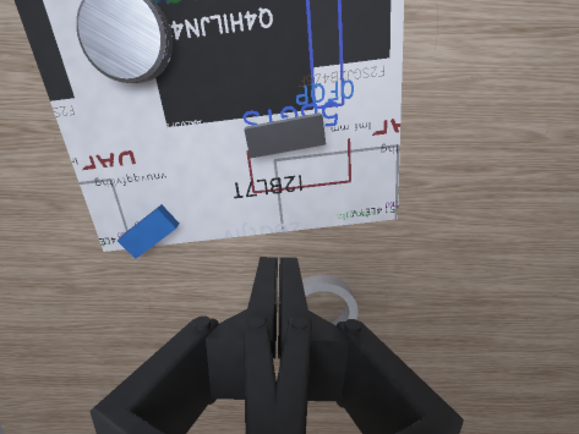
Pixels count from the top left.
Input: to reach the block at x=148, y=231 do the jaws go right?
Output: no
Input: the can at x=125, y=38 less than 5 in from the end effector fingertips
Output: no
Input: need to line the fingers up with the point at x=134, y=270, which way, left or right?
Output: It's left for the point at x=134, y=270.
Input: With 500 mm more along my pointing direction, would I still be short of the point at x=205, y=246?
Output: no
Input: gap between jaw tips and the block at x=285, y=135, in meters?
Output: I'd put it at 0.274 m.
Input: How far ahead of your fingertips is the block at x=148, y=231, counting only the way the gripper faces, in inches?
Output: Estimated 10.8 in.
